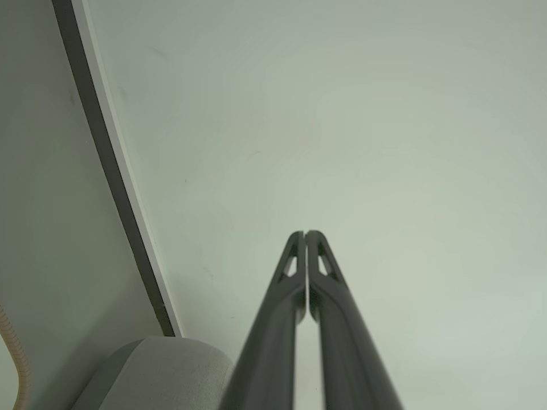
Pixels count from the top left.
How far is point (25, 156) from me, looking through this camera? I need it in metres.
around 0.52 m
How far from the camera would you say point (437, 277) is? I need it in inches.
around 29 in
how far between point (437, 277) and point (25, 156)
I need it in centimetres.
around 97 cm
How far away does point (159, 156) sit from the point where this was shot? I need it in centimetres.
around 68 cm
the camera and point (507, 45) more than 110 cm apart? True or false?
false
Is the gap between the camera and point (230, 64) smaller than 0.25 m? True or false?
false
